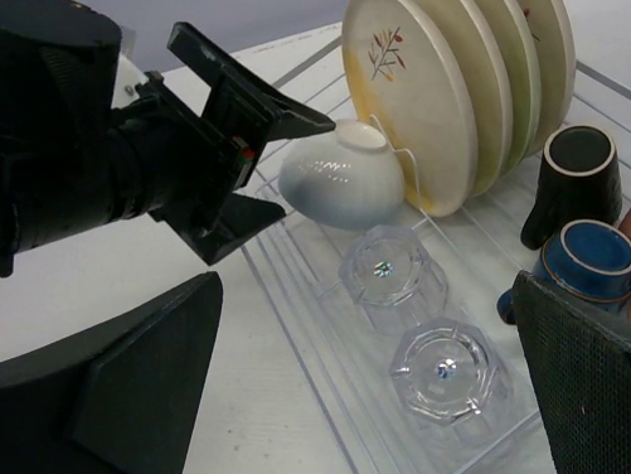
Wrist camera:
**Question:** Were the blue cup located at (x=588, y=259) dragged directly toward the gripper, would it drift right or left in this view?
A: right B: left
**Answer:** B

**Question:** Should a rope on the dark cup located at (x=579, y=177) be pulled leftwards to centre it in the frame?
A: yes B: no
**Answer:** A

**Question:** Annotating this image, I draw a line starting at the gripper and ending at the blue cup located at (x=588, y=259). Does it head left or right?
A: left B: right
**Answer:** B

